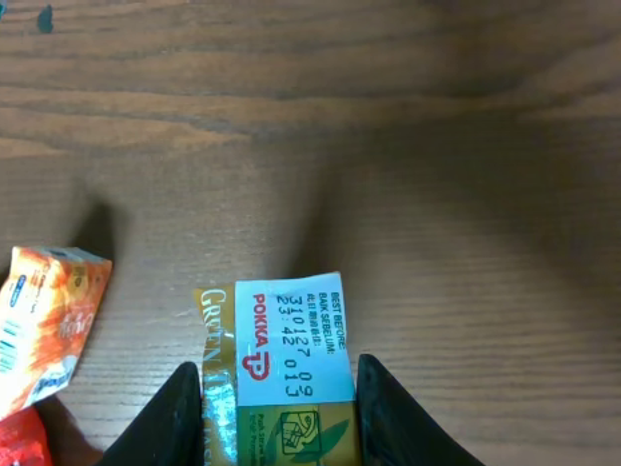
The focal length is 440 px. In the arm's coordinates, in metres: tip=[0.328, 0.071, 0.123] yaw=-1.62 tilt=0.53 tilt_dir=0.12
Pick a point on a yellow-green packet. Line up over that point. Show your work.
Yellow-green packet: pixel (278, 382)
Spot straight below the gripper: (268, 397)
Gap right in the picture: about 0.003 m
Gap up in the picture: about 0.005 m
Picture right, in the arm's axes = (cos(yaw), sin(yaw)) = (cos(-1.62), sin(-1.62)) = (-0.049, -0.999)
Picture up, in the arm's axes = (-sin(yaw), cos(yaw)) = (0.999, -0.049)
Move = gap right * picture right + gap up * picture up = 0.003 * (-0.049, -0.999) + 0.005 * (0.999, -0.049) = (0.005, -0.003) m
Goal = tip + move = (0.328, 0.071) + (0.005, -0.003) = (0.333, 0.068) m
Length of the move = sqrt(0.005^2 + (-0.003)^2) = 0.006 m
Already lined up (within 0.02 m)? 0.006 < 0.02, so yes
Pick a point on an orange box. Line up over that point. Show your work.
Orange box: pixel (50, 298)
Spot straight below the gripper: (268, 397)
Gap right in the picture: about -0.103 m
Gap up in the picture: about 0.016 m
Picture right, in the arm's axes = (cos(yaw), sin(yaw)) = (cos(-1.62), sin(-1.62)) = (-0.049, -0.999)
Picture up, in the arm's axes = (-sin(yaw), cos(yaw)) = (0.999, -0.049)
Move = gap right * picture right + gap up * picture up = -0.103 * (-0.049, -0.999) + 0.016 * (0.999, -0.049) = (0.021, 0.102) m
Goal = tip + move = (0.328, 0.071) + (0.021, 0.102) = (0.349, 0.173) m
Length of the move = sqrt(0.021^2 + 0.102^2) = 0.104 m
Already lined up (within 0.02 m)? 0.104 >= 0.02, so no
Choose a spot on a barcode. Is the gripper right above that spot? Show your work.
Barcode: pixel (8, 345)
Spot straight below the gripper: (268, 397)
Gap right in the picture: about -0.119 m
Gap up in the picture: about -0.004 m
Picture right, in the arm's axes = (cos(yaw), sin(yaw)) = (cos(-1.62), sin(-1.62)) = (-0.049, -0.999)
Picture up, in the arm's axes = (-sin(yaw), cos(yaw)) = (0.999, -0.049)
Move = gap right * picture right + gap up * picture up = -0.119 * (-0.049, -0.999) + (-0.004) * (0.999, -0.049) = (0.002, 0.119) m
Goal = tip + move = (0.328, 0.071) + (0.002, 0.119) = (0.330, 0.190) m
Length of the move = sqrt(0.002^2 + 0.119^2) = 0.119 m
Lined up (within 0.02 m)? 0.119 >= 0.02, so no
